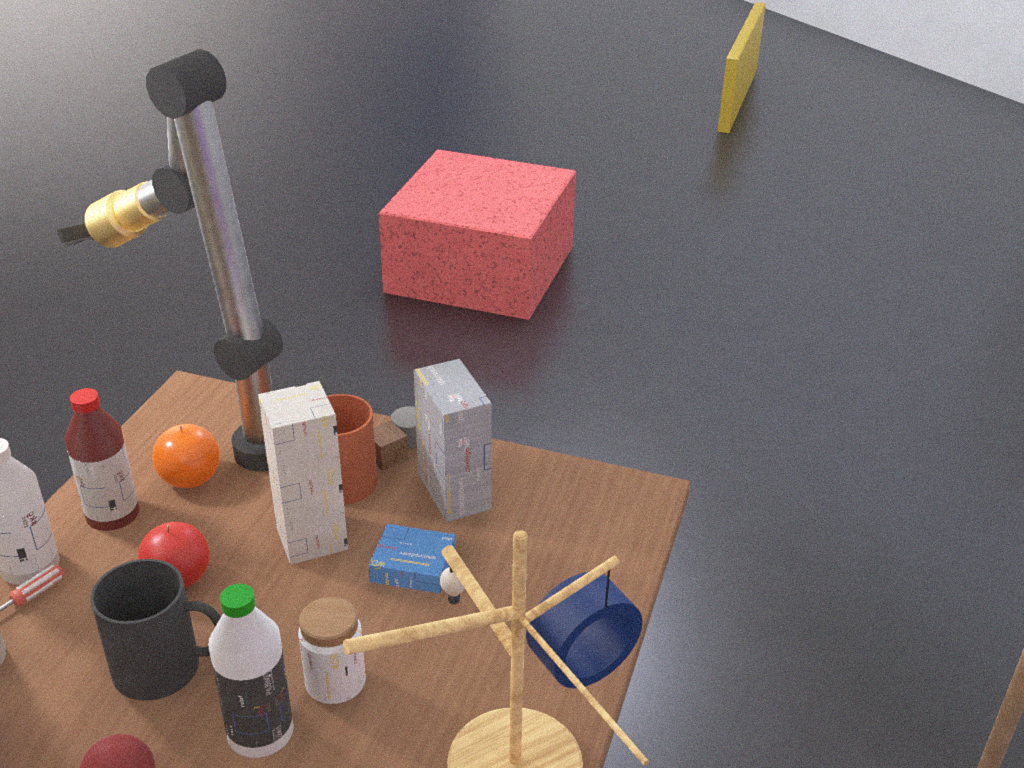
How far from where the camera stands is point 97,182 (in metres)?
3.617

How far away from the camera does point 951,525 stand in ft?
7.844

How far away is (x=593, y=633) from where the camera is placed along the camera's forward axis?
1.150 meters

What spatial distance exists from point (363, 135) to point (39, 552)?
281.3 centimetres

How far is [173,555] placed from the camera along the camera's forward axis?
4.185ft

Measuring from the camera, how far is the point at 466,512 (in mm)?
1419

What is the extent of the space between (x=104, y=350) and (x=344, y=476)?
1.668 m

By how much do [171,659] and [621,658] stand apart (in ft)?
1.472

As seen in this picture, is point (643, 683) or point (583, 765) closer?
point (583, 765)

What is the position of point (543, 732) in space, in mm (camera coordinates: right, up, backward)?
(31, -341, -1149)

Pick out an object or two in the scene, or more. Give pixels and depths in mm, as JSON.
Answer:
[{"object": "cube", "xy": [390, 445], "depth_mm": 1478}, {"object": "bulb", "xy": [451, 586], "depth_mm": 1119}]

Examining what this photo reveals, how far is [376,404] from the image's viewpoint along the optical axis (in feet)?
8.863

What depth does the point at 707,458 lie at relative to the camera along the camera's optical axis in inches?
100.66

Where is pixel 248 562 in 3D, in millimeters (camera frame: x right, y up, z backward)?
(-304, -206, -1355)

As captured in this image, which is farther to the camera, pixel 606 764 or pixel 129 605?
pixel 606 764

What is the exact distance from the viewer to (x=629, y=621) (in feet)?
3.638

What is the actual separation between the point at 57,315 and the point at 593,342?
4.482ft

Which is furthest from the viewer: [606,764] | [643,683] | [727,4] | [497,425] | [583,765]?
[727,4]
